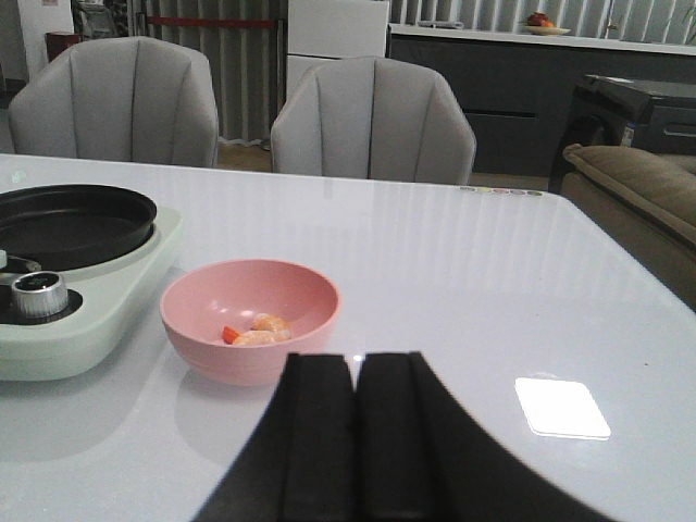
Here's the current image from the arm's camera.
What's the distance to point 189,434 from the camera position (cm)?
Answer: Approximately 35.9 cm.
Please compare point 154,41 and point 571,463 and say which is nearer to the camera.
Answer: Point 571,463.
how far is it point 661,404 to point 424,463
(in cm)
Answer: Approximately 42.2 cm.
Distance of point 426,461 from the lens (cm)?
Answer: Approximately 8.3 cm.
Find the difference in distance from the camera, point 661,404 versus point 424,463. (in cm)
Answer: Approximately 33.9 cm.
Point 276,146 is how far from the camera (cm)?
Answer: Approximately 125.3 cm.
